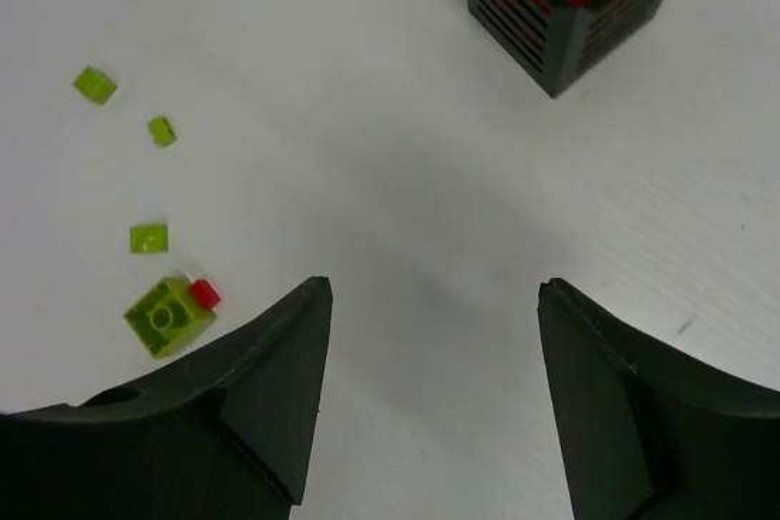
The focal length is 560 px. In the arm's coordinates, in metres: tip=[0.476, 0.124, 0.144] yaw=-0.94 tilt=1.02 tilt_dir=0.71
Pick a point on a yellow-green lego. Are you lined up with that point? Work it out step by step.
Yellow-green lego: at (167, 318)
Going straight down, the gripper lands at: (474, 296)
Gap right in the picture ~ -0.169 m
Gap up in the picture ~ -0.011 m
Picture right, in the arm's axes = (cos(yaw), sin(yaw)) = (cos(-0.94), sin(-0.94)) = (0.590, -0.808)
Picture up, in the arm's axes = (-sin(yaw), cos(yaw)) = (0.808, 0.590)
Move = gap right * picture right + gap up * picture up = -0.169 * (0.590, -0.808) + (-0.011) * (0.808, 0.590) = (-0.109, 0.130) m
New position = tip + move = (0.476, 0.124) + (-0.109, 0.130) = (0.367, 0.254) m
Distance to move = sqrt((-0.109)**2 + 0.130**2) = 0.170 m
Lined up (within 0.02 m)? 0.170 >= 0.02, so no
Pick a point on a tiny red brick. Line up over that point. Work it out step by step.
Tiny red brick: at (201, 289)
Going straight down, the gripper lands at: (474, 296)
Gap right in the picture ~ -0.154 m
Gap up in the picture ~ 0.005 m
Picture right, in the arm's axes = (cos(yaw), sin(yaw)) = (cos(-0.94), sin(-0.94)) = (0.590, -0.808)
Picture up, in the arm's axes = (-sin(yaw), cos(yaw)) = (0.808, 0.590)
Move = gap right * picture right + gap up * picture up = -0.154 * (0.590, -0.808) + 0.005 * (0.808, 0.590) = (-0.087, 0.127) m
New position = tip + move = (0.476, 0.124) + (-0.087, 0.127) = (0.389, 0.251) m
Distance to move = sqrt((-0.087)**2 + 0.127**2) = 0.154 m
Lined up already (within 0.02 m)? 0.154 >= 0.02, so no
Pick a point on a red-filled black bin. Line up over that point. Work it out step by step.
Red-filled black bin: at (555, 39)
Going straight down, the gripper lands at: (474, 296)
Gap right in the picture ~ 0.042 m
Gap up in the picture ~ 0.110 m
Picture right, in the arm's axes = (cos(yaw), sin(yaw)) = (cos(-0.94), sin(-0.94)) = (0.590, -0.808)
Picture up, in the arm's axes = (-sin(yaw), cos(yaw)) = (0.808, 0.590)
Move = gap right * picture right + gap up * picture up = 0.042 * (0.590, -0.808) + 0.110 * (0.808, 0.590) = (0.114, 0.031) m
New position = tip + move = (0.476, 0.124) + (0.114, 0.031) = (0.590, 0.155) m
Distance to move = sqrt(0.114**2 + 0.031**2) = 0.118 m
Lined up already (within 0.02 m)? 0.118 >= 0.02, so no
